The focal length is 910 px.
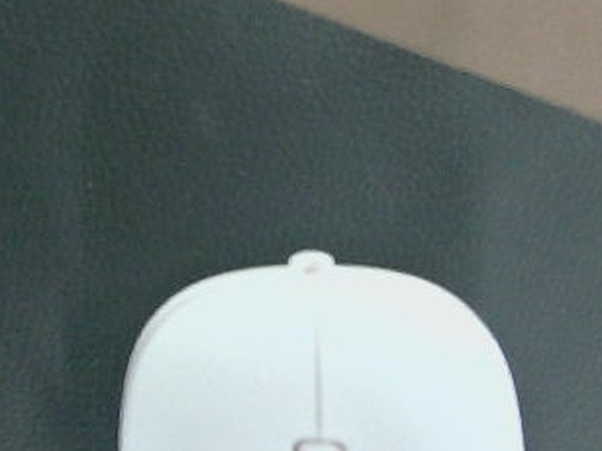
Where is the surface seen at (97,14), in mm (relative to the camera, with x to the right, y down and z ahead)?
(-35, -36, 151)

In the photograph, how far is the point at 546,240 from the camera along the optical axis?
176 mm

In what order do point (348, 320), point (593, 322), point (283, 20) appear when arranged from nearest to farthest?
point (348, 320) → point (283, 20) → point (593, 322)

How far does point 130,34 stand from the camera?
15.3 cm

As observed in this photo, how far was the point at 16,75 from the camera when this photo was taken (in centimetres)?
15.1

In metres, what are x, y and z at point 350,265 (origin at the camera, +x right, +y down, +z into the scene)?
(0.009, 0.007, 0.171)

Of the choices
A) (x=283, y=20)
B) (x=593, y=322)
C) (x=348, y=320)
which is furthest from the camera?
(x=593, y=322)

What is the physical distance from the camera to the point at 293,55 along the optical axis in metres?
0.158

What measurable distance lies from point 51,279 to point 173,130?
0.035m

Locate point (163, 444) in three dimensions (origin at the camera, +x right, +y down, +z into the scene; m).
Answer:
(-0.020, 0.032, 0.136)

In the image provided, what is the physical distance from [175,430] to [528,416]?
0.080 meters

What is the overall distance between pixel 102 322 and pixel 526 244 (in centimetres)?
8.0

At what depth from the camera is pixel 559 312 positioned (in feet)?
0.591

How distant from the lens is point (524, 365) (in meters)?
0.182

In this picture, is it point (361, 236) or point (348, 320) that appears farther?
point (361, 236)

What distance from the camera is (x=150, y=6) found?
0.152 metres

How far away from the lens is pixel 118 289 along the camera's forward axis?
0.164m

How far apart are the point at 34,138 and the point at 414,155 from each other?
0.068 meters

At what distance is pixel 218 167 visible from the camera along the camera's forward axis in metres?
0.162

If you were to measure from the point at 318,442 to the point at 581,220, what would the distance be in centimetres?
7.3

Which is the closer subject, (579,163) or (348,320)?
(348,320)

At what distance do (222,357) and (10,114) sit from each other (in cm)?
5.7
